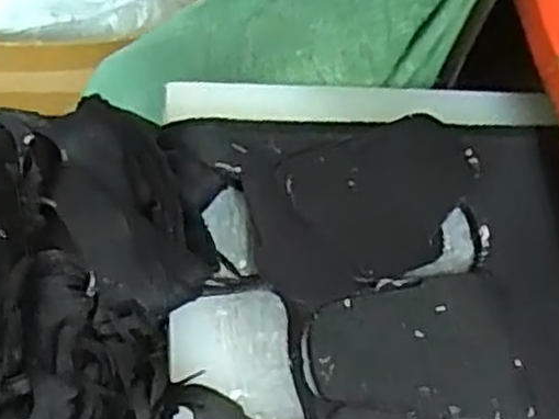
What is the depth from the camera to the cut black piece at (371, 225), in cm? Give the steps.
Edges: (254, 246), (474, 173)
True span across the line of sight ≈ 15.2 cm
Span in pixels = √((474 - 254)² + (246 - 173)²) = 232 px
Focal length ≈ 760 px
Depth = focal length · true span / span in pixels = 760 · 15.2 / 232 = 49.8 cm
